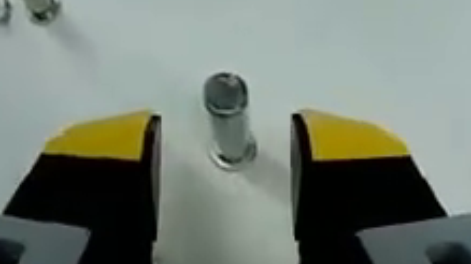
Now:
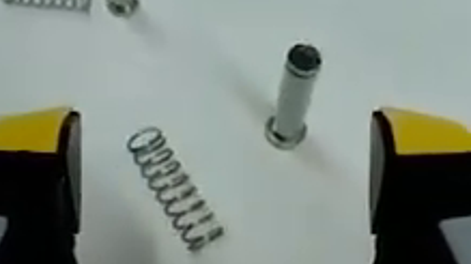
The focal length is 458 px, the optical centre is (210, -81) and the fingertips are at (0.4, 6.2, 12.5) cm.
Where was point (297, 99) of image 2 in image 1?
[233, 129]
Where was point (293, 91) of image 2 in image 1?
[223, 126]
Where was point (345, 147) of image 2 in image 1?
[281, 154]
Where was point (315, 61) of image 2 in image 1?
[240, 91]
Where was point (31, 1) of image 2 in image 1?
out of view
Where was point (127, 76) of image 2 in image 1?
[52, 93]
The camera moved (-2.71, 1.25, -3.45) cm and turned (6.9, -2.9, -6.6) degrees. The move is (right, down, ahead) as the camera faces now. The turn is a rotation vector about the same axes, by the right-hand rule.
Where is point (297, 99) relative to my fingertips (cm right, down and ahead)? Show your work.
Same point in image 1: (233, 129)
Lens distortion: large, but it mostly cancels out here
Without the rotation = (233, 129) rotated by (-6.9, 2.9, 6.6) degrees = (229, 203)
Shift in y = 203 - 99 = 104 px
Pixels from centre = 203 - (-81) = 284 px
Depth = (focal length * move down - pixels from centre * move ahead) / shift = (458 * 1.25 - 284 * (-3.45)) / 104 = (572.5 - (-979.8)) / 104 = 1552.3 / 104 = 14.9 cm
Right of the camera ≈ 3.1 cm
Down from the camera ≈ 6.3 cm
From the fingertips = (right, down, depth) - fingertips = (3.1, 6.3, 14.9) - (0.4, 6.2, 12.5) = (2.7, 0.1, 2.4) cm
Would the fingertips close on that exact spot? no
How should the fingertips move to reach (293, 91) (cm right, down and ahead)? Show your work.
Same point in image 1: (223, 126)
Lens distortion: large, but it mostly cancels out here
Without the rotation = (223, 126) rotated by (-6.9, 2.9, 6.6) degrees = (219, 198)
Shift in y = 198 - 91 = 107 px
Pixels from centre = 198 - (-81) = 279 px
Depth = (focal length * move down - pixels from centre * move ahead) / shift = (458 * 1.25 - 279 * (-3.45)) / 107 = (572.5 - (-962.55)) / 107 = 1535.05 / 107 = 14.3 cm
Right of the camera ≈ 2.8 cm
Down from the camera ≈ 5.8 cm
From the fingertips = (right, down, depth) - fingertips = (2.8, 5.8, 14.3) - (0.4, 6.2, 12.5) = (2.4, -0.4, 1.8) cm
Would the fingertips close on that exact spot? no
